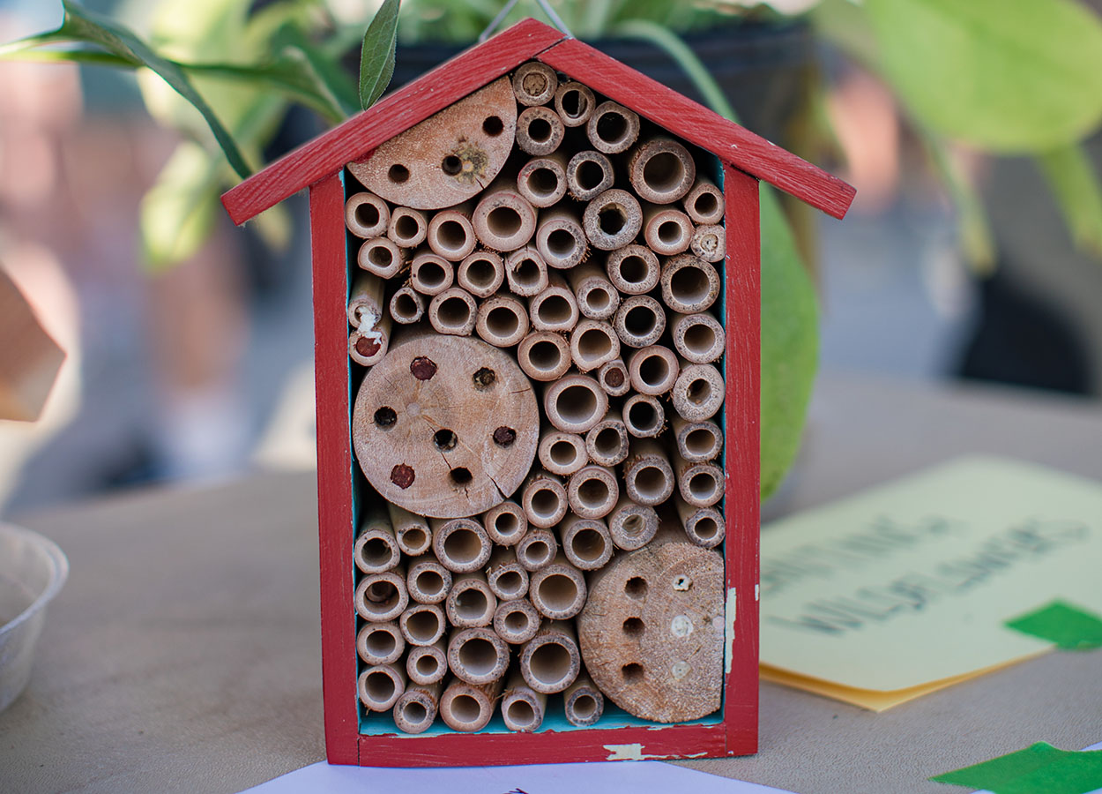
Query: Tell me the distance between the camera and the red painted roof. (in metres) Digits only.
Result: 0.509
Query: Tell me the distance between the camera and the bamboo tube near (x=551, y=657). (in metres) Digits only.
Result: 0.560
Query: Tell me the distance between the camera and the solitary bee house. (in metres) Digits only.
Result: 0.531
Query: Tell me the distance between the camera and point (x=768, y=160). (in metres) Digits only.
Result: 0.520
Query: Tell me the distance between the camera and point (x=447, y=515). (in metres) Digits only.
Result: 0.534
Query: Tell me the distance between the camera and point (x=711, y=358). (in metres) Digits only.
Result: 0.527
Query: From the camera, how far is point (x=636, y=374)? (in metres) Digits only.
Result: 0.529
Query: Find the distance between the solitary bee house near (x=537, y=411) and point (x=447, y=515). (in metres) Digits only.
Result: 0.048
